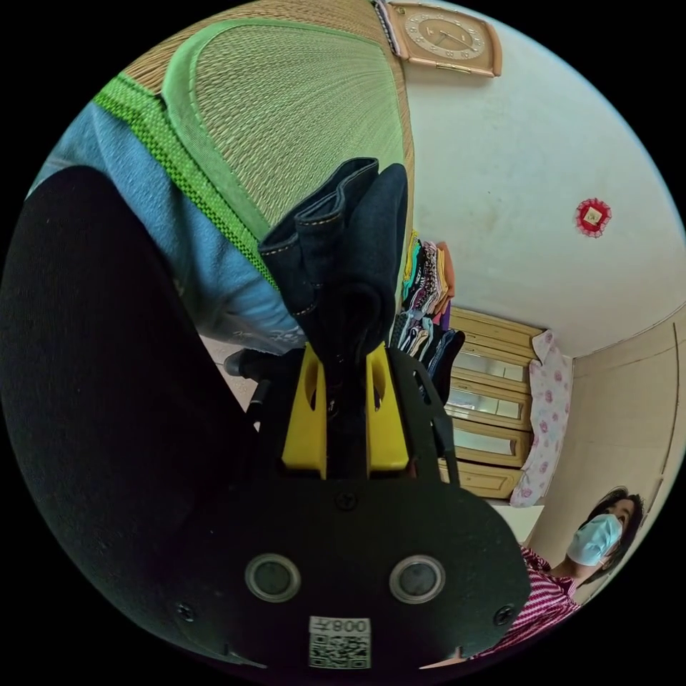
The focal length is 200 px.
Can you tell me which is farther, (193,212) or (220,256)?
(220,256)

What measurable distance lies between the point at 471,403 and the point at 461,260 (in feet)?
3.879

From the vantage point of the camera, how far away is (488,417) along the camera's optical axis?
144.2cm

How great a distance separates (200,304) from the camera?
137 mm

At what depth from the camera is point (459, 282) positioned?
1.322 meters

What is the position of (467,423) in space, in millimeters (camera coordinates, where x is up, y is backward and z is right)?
(-632, -1488, 1046)

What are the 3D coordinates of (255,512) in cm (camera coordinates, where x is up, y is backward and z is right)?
(-4.6, -4.2, -2.6)

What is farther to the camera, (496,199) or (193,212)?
(496,199)

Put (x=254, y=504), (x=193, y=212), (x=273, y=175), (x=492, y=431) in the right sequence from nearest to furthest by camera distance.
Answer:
(x=254, y=504) < (x=193, y=212) < (x=273, y=175) < (x=492, y=431)

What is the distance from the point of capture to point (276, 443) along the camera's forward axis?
67 millimetres

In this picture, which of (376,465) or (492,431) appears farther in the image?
(492,431)

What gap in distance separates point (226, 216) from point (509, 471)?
216.4cm

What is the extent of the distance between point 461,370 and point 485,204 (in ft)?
4.292

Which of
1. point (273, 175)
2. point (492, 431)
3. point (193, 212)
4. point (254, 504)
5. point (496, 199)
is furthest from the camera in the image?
point (492, 431)

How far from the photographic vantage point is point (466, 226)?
2.861ft

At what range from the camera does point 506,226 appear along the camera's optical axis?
0.736 meters

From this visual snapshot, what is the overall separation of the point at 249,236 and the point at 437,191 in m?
1.082

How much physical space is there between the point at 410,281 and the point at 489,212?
584 millimetres

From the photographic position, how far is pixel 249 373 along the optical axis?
22.48 inches

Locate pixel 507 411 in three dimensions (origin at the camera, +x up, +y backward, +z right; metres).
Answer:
(-0.552, -1.406, 1.442)

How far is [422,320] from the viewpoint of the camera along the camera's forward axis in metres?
0.949

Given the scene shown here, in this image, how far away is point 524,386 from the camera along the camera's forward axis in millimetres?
1378

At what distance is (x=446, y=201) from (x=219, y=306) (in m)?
1.133
